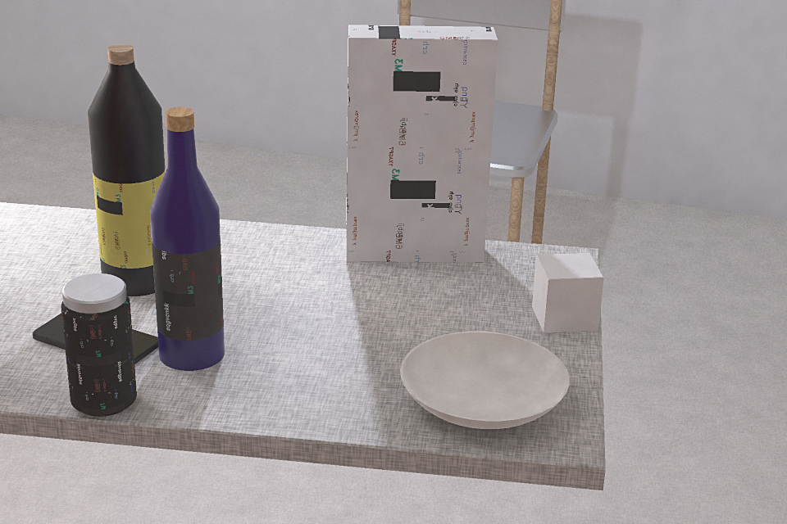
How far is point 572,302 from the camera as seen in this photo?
5.272 feet

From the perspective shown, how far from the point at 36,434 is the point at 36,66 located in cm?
314.3

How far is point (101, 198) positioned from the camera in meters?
1.63

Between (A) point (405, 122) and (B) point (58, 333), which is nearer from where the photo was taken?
(B) point (58, 333)

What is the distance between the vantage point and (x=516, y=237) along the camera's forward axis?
10.209 feet

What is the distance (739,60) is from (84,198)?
6.298ft

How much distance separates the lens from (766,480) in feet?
9.07

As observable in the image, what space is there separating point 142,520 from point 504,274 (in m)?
1.16

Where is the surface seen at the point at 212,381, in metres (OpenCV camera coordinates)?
(-0.204, 0.135, 1.508)

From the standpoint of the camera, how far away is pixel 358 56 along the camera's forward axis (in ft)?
5.40

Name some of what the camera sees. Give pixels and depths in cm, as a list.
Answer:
- bottle (186,255): 145.8 cm
- jar (98,345): 139.2 cm

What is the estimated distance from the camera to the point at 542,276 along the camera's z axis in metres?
1.62

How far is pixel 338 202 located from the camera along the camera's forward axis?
12.898ft

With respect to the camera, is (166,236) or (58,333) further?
(58,333)

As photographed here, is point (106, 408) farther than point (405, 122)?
No

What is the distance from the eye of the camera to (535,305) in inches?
65.30

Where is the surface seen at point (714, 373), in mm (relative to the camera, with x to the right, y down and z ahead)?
(753, 263, 3131)

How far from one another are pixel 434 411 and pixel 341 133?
2.84m
